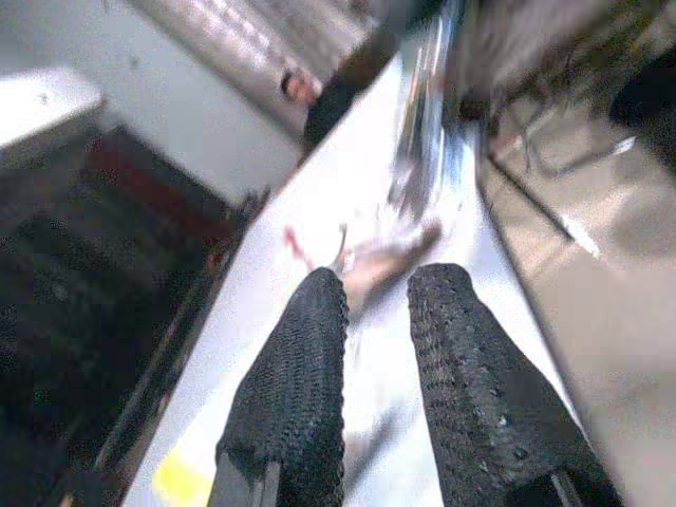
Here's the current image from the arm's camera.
What's the camera depth reading for point (382, 456)? Answer in centimetres. Leave out the unit.
Answer: 25.1
Need the closer of point (626, 117) and point (317, 398) to the camera.
Answer: point (317, 398)
What distance separates point (628, 352) from the camera? Answer in centimetres. Leave out the unit.
Answer: 86.6
Hey, which is nearer the camera, point (479, 368) or point (393, 443)?
Answer: point (479, 368)
